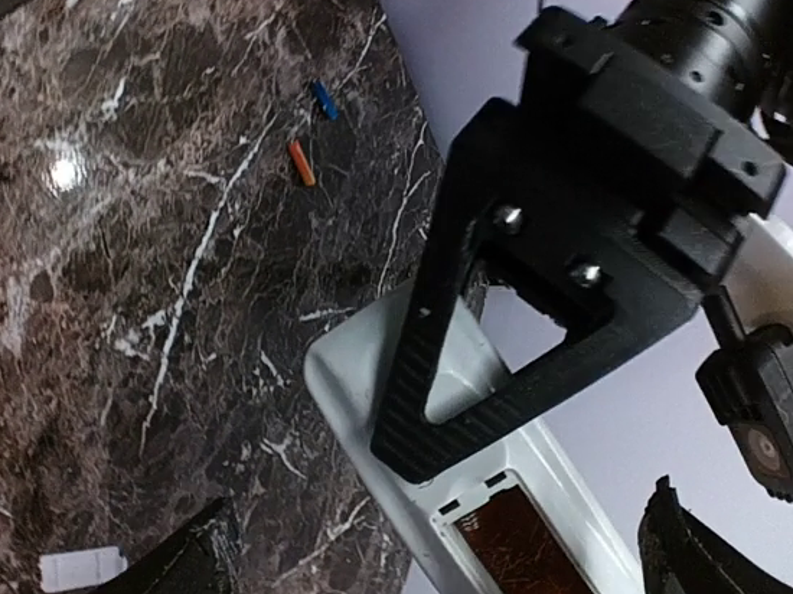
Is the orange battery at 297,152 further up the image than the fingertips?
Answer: yes
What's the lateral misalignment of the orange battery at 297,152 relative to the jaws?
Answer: left: 122 millimetres
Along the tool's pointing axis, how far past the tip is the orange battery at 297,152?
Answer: about 343 millimetres
